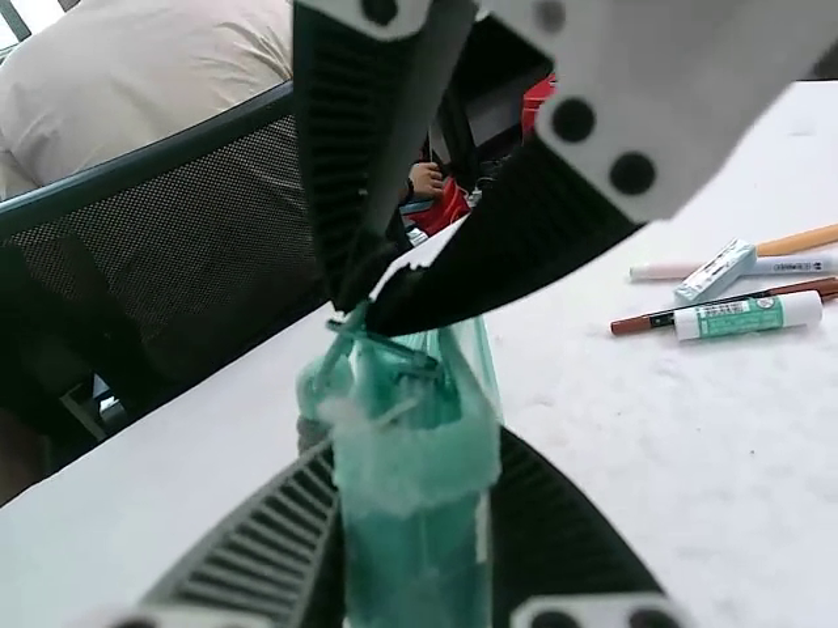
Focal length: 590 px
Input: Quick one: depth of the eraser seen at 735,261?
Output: 0.399 meters.
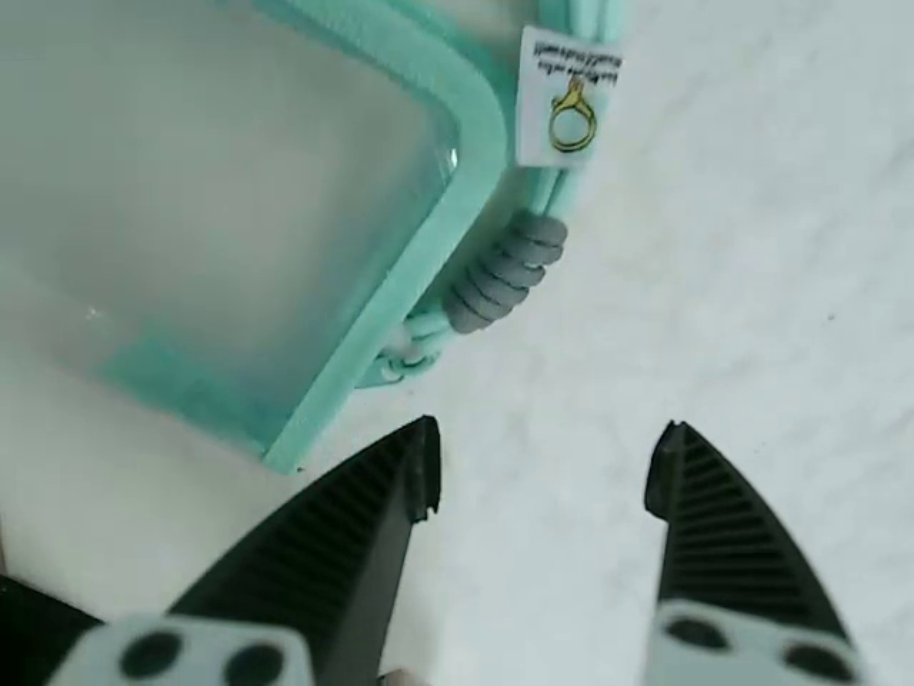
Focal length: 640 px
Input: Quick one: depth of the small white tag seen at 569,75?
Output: 0.149 meters.
